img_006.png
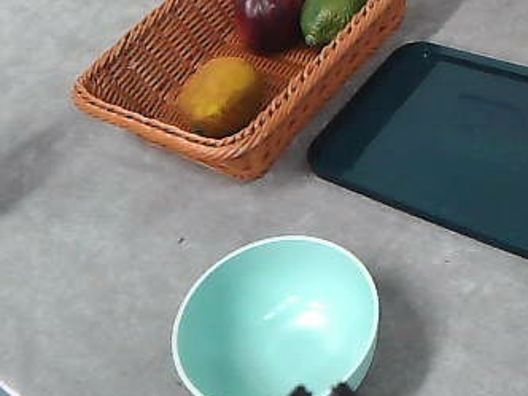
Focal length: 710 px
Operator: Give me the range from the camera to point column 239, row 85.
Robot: About 22.0 inches.
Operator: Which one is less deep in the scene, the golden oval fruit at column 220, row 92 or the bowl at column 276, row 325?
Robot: The bowl.
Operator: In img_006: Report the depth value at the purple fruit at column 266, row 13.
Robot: About 23.9 inches.
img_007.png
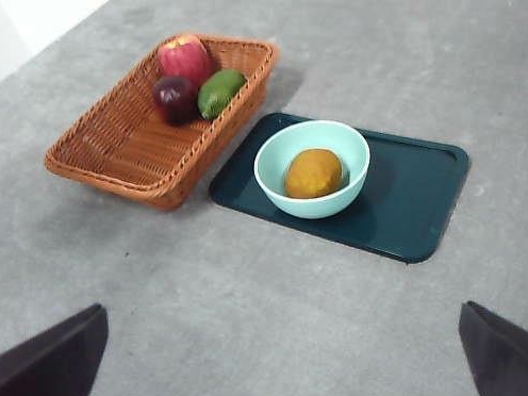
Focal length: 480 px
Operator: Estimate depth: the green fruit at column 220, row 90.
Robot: About 24.0 inches.
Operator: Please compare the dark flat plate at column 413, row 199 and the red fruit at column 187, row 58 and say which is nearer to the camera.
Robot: The dark flat plate.
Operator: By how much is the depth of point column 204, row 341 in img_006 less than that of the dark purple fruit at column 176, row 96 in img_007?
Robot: 7.2 inches.
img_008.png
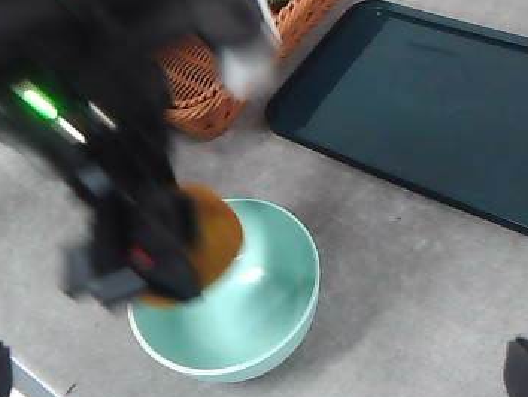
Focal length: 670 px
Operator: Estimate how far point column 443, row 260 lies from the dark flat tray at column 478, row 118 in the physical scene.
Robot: About 4.7 inches.
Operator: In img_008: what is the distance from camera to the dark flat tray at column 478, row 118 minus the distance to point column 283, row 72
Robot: About -3.2 inches.
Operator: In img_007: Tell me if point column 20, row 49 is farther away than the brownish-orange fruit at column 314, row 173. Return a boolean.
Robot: True
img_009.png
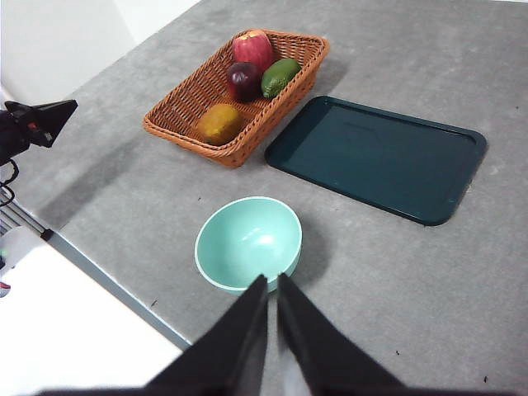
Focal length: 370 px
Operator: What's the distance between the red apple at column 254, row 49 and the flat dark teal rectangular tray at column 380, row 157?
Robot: About 11.4 inches.
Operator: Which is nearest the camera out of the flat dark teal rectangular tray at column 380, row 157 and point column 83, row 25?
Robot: The flat dark teal rectangular tray at column 380, row 157.
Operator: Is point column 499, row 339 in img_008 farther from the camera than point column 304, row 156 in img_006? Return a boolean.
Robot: False
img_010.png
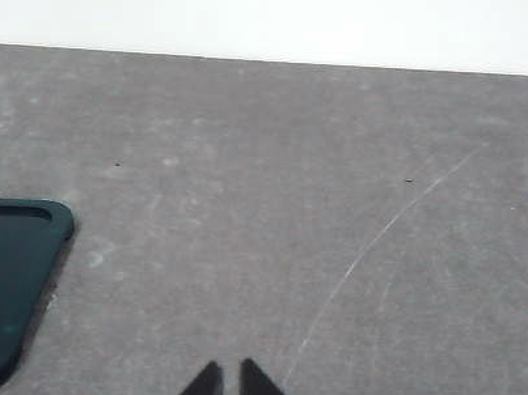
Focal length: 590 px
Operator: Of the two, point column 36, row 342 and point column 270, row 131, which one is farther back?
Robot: Point column 270, row 131.
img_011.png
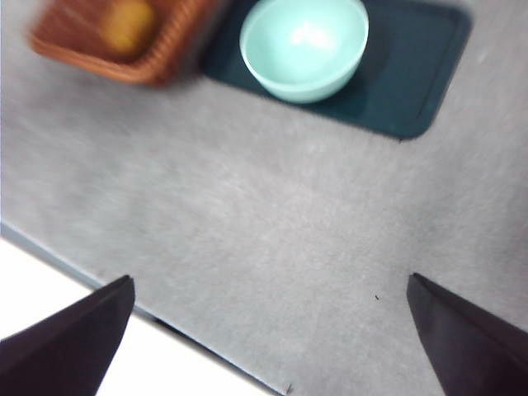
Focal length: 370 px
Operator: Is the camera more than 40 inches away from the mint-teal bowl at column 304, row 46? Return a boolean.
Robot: False
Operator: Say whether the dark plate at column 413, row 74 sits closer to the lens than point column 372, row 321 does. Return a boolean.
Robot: False
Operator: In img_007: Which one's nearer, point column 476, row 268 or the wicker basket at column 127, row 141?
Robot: Point column 476, row 268.
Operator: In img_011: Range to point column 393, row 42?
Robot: About 15.4 inches.
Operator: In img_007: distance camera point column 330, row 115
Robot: About 24.5 inches.
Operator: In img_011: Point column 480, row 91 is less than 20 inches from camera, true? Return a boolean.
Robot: True
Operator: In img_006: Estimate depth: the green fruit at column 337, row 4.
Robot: About 23.2 inches.
